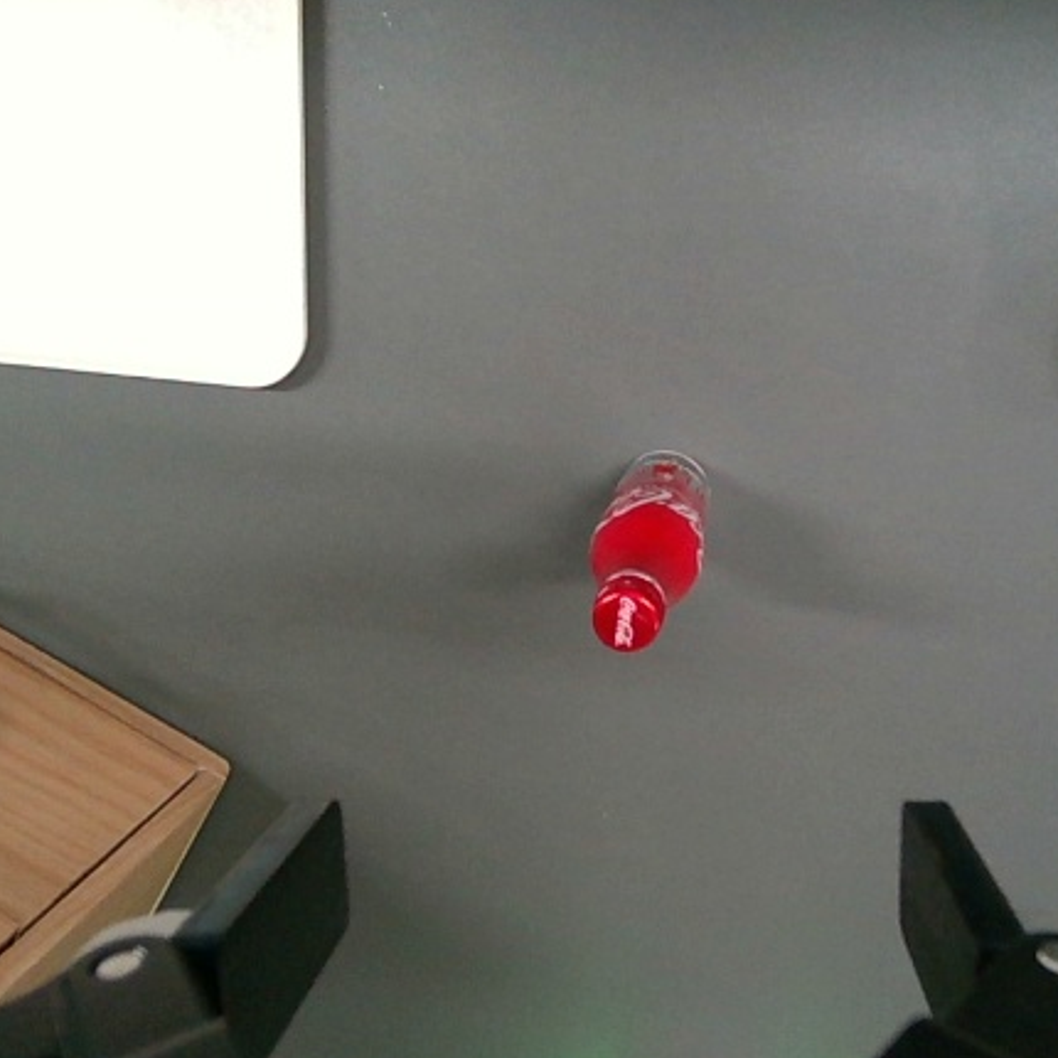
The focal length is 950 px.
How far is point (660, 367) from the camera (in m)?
0.534
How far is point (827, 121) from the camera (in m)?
0.494
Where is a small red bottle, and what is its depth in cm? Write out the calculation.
Position in the image: (645, 554)
Edge pixels: (591, 546), (701, 556)
Size in the image = √((701 − 591)² + (556 − 546)²) = 110 px
Physical size ≈ 5.1 cm
Distance from the camera = focal length × physical size ÷ size in the image = 950 × 5.1 ÷ 110 = 44.0 cm
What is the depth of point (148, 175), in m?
0.523
